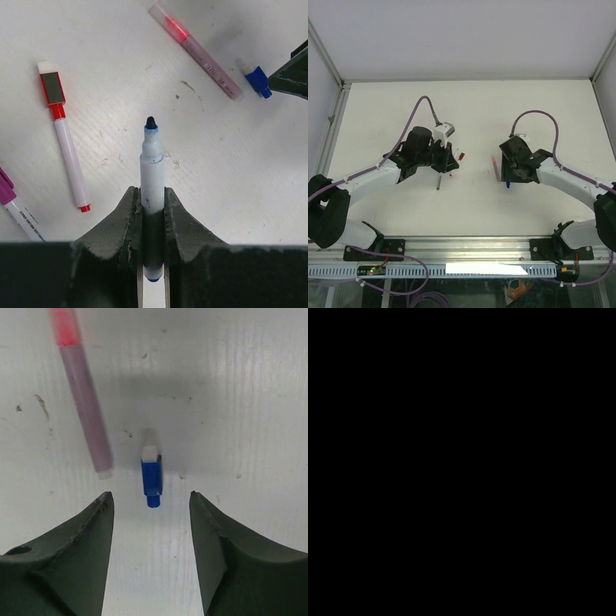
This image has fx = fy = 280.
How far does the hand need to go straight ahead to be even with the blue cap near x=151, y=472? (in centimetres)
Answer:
2.3 cm
